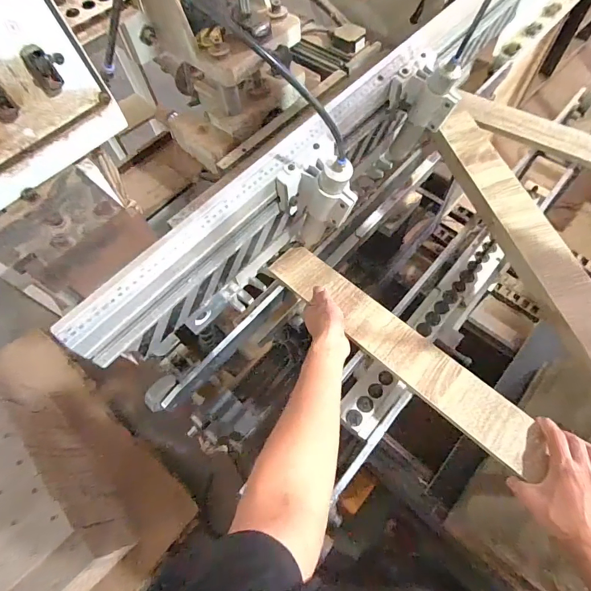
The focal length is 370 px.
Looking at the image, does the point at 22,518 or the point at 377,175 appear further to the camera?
the point at 22,518

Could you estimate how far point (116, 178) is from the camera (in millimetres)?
479

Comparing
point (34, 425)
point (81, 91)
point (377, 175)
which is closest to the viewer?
point (81, 91)

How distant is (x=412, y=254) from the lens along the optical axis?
133.9 centimetres

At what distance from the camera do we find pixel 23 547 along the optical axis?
973mm

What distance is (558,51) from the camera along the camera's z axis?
1.79 metres

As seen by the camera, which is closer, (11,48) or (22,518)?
(11,48)

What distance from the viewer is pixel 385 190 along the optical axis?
75.0 cm

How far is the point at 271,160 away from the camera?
47.3cm

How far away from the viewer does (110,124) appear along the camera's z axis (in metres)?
0.40

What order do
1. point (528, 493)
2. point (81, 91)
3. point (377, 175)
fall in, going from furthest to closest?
point (377, 175) → point (528, 493) → point (81, 91)

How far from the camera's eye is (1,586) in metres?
0.92

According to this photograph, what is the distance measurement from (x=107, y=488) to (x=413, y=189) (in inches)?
49.29

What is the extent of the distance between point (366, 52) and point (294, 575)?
3.159 ft

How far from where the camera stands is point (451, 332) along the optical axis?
1.870 ft

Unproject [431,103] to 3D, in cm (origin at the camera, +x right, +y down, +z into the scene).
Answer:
(21.1, -29.9, 57.1)

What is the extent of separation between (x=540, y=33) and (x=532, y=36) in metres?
0.04

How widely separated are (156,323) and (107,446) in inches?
41.61

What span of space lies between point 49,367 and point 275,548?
1421 mm

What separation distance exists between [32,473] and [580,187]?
7.621ft

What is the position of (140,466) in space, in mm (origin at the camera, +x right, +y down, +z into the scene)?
(-562, 622, 1333)

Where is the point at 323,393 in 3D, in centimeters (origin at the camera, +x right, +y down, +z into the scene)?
(3.4, 11.9, 44.5)
